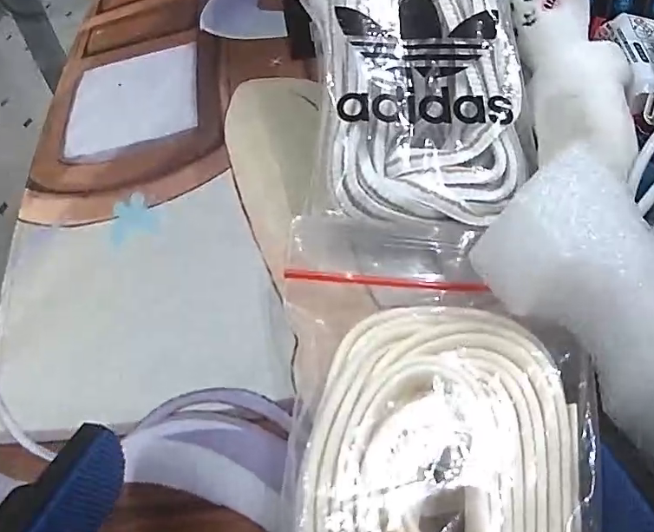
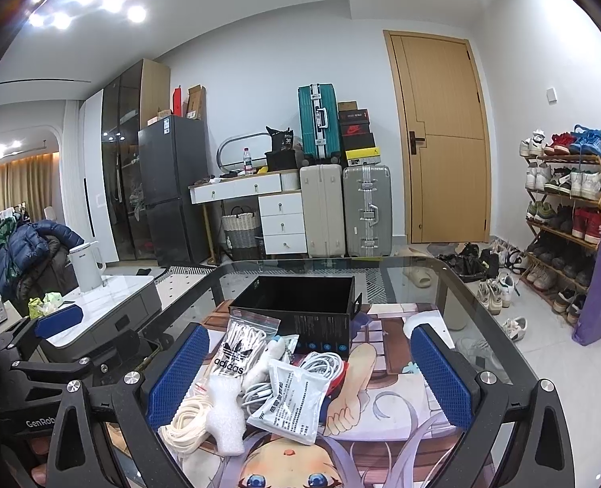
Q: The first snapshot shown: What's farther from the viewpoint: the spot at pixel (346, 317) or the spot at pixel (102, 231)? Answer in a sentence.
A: The spot at pixel (102, 231) is further.
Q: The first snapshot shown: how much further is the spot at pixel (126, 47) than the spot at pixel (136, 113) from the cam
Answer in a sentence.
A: The gap is 3.0 cm.
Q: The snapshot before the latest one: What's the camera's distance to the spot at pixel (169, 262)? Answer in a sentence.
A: I'd estimate 14.9 cm.
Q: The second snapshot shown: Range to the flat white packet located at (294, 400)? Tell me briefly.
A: Estimated at 20.5 cm.
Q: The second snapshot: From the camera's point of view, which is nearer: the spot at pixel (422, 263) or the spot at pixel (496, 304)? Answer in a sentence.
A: The spot at pixel (422, 263) is nearer.
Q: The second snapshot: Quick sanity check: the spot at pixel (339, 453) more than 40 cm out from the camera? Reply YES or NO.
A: NO
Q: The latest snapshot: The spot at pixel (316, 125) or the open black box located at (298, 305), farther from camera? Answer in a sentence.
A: The more distant is the spot at pixel (316, 125).
